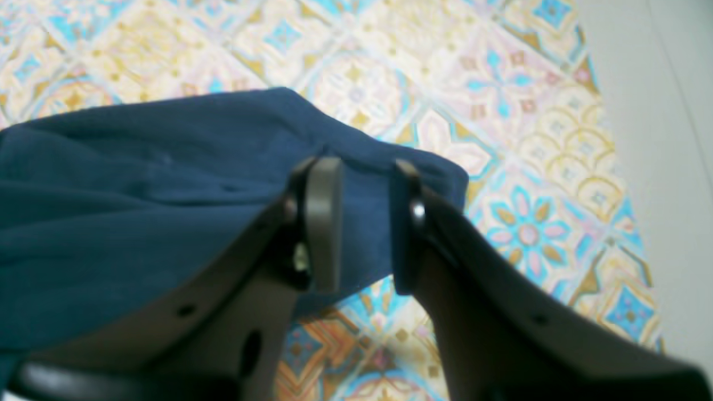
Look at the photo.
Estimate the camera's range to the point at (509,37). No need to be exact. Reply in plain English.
Estimated at 0.28 meters.
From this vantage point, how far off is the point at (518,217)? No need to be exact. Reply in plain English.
It's 0.24 meters away.
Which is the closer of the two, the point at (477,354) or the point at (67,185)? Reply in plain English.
That's the point at (477,354).
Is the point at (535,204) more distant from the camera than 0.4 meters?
no
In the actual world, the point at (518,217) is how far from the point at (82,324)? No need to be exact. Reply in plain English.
Looks like 0.32 meters.
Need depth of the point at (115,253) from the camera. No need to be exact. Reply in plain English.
The camera is 0.22 meters from the point at (115,253).
